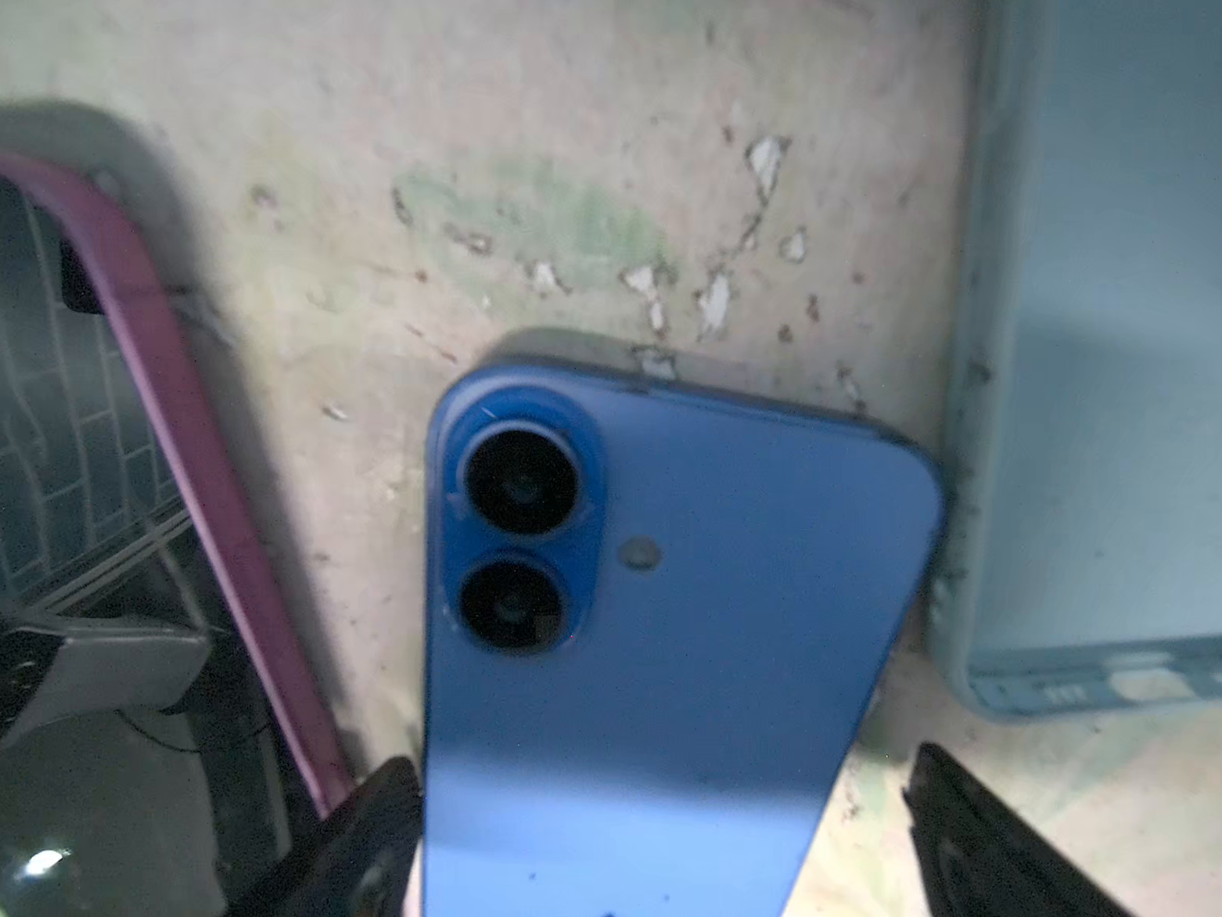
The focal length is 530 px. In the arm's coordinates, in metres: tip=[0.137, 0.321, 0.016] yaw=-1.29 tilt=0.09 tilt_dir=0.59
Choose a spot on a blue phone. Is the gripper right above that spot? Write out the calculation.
Blue phone: pixel (677, 555)
Where the gripper would land: (650, 778)
Offset right in the image ≈ 0.004 m
Offset up in the image ≈ 0.045 m
Image right, in the arm's axes = (cos(yaw), sin(yaw)) = (cos(-1.29), sin(-1.29)) = (0.277, -0.961)
Image up, in the arm's axes = (-sin(yaw), cos(yaw)) = (0.961, 0.277)
Move = offset right × image right + offset up × image up = 0.004 × (0.277, -0.961) + 0.045 × (0.961, 0.277) = (0.044, 0.009) m
Goal = tip + move = (0.137, 0.321) + (0.044, 0.009) = (0.181, 0.330) m
Distance to move = √(0.044² + 0.009²) = 0.045 m
Lined up (within 0.02 m)? 0.045 ≥ 0.02, so no
